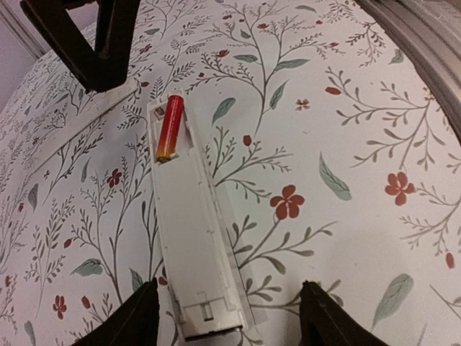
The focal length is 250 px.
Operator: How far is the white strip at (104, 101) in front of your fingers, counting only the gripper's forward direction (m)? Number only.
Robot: 0.170
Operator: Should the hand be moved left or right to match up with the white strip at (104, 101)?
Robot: left
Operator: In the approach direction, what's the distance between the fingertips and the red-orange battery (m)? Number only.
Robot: 0.073
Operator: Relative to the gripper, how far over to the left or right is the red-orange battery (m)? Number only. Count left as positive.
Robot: 0.035
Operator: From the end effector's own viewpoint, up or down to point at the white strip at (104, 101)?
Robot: up
